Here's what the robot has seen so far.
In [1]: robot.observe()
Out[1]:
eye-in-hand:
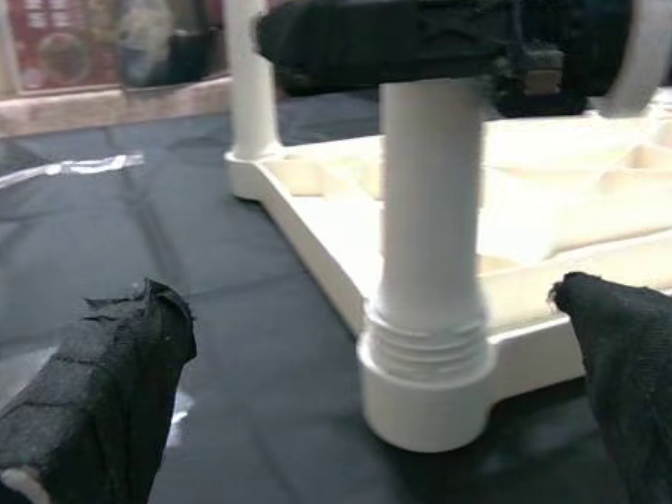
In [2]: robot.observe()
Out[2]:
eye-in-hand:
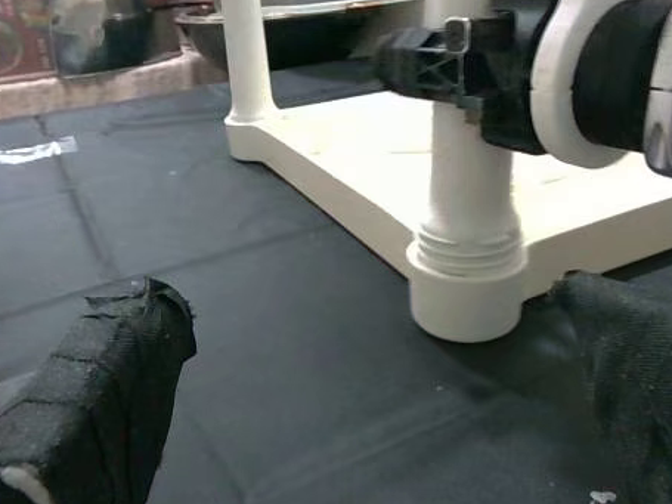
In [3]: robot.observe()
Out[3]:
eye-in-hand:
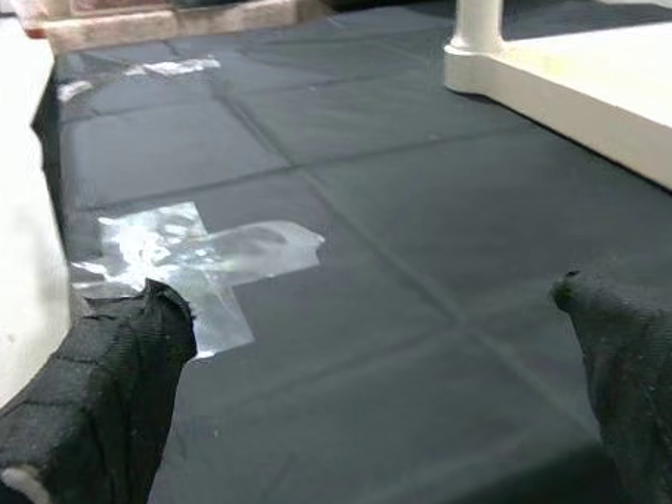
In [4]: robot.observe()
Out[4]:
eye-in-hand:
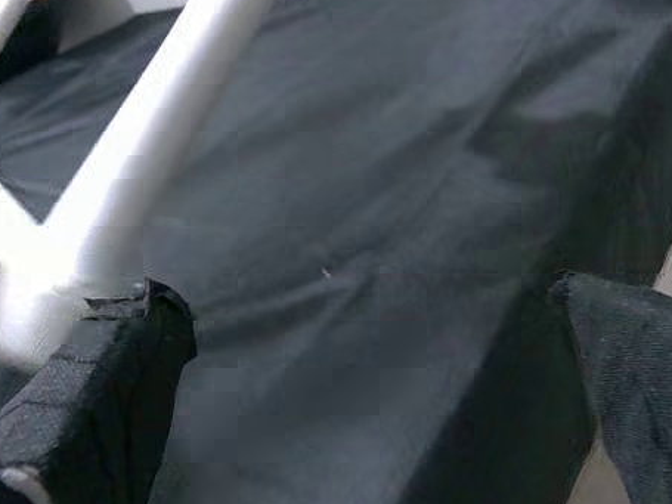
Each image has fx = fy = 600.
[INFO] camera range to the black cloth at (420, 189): 29.8 centimeters
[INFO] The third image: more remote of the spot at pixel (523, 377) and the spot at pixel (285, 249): the spot at pixel (285, 249)
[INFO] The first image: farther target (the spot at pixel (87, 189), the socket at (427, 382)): the spot at pixel (87, 189)
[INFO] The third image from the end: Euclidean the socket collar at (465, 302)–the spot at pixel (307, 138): 30.7 centimeters
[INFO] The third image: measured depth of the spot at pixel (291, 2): 124.7 centimeters
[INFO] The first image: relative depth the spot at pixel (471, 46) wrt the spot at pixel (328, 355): -17.3 centimeters
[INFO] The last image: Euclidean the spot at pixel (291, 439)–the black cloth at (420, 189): 14.5 centimeters
